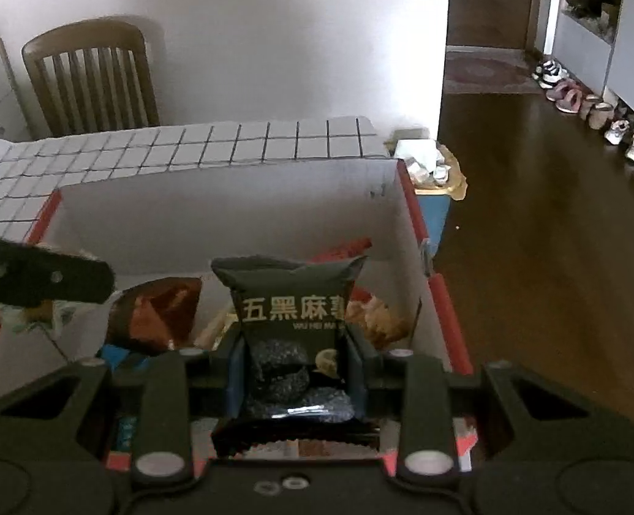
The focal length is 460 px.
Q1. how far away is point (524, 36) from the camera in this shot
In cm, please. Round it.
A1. 260 cm

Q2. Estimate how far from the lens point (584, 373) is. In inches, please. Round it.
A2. 44 in

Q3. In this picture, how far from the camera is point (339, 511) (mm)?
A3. 51 mm

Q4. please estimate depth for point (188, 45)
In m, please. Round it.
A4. 1.13 m

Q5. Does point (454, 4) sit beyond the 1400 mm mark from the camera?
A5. yes

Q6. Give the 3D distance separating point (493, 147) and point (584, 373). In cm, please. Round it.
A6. 115 cm

